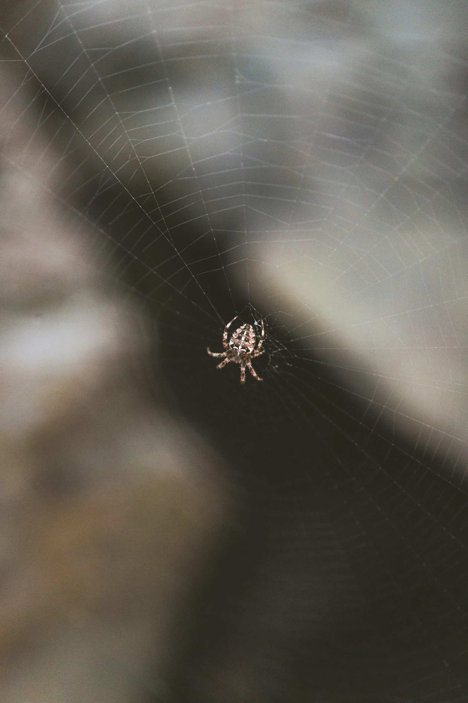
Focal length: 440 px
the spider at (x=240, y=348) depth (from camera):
6.6 in
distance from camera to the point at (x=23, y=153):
4.8 in
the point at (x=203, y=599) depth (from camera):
6.1 in
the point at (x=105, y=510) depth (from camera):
6.0 in
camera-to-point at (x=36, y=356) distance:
5.9 in
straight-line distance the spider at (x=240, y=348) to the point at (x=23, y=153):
3.6 in
